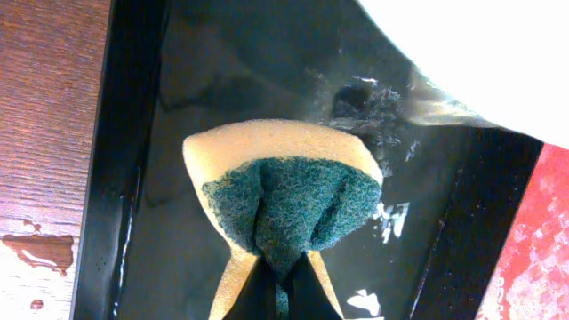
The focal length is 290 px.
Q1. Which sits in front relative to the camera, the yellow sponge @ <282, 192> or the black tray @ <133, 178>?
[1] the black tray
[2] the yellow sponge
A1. [2]

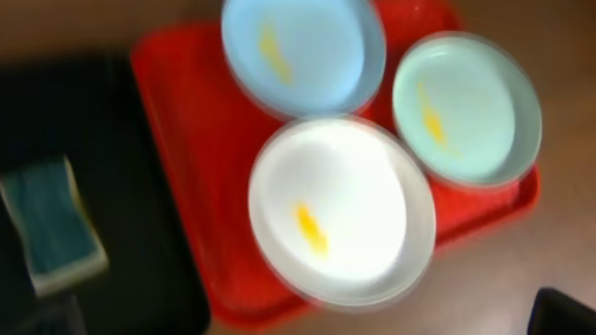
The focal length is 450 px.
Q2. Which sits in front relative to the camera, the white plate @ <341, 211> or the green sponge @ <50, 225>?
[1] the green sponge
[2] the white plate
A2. [1]

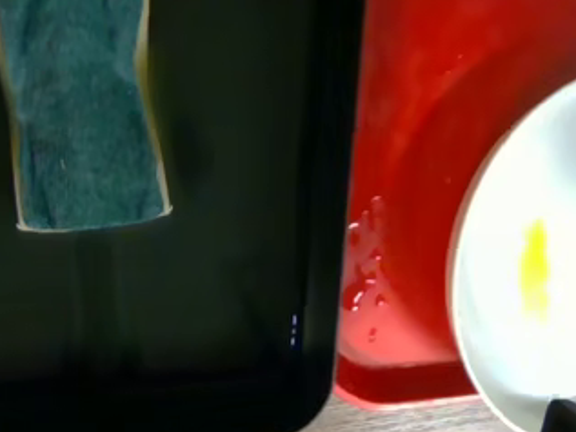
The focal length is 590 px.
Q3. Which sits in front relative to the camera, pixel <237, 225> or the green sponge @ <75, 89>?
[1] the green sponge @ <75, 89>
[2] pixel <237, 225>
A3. [1]

